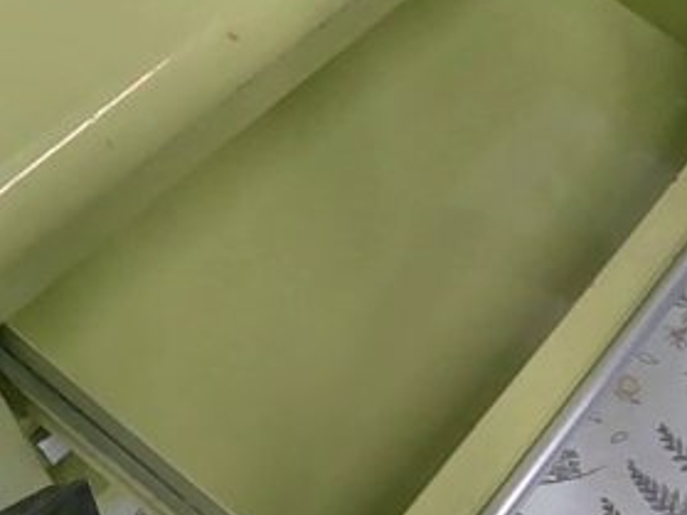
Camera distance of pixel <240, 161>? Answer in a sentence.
From the lens, pixel <240, 161> is about 31.9 centimeters away.
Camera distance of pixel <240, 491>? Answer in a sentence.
From the lens, pixel <240, 491> is about 27.0 centimeters away.
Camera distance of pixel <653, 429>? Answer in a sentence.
From the lens, pixel <653, 429> is about 37.5 centimeters away.
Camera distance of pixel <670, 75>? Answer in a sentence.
From the lens, pixel <670, 75> is about 35.4 centimeters away.
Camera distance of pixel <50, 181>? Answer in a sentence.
From the lens, pixel <50, 181> is about 20.4 centimeters away.
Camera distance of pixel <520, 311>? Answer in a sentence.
From the lens, pixel <520, 311> is about 30.5 centimeters away.
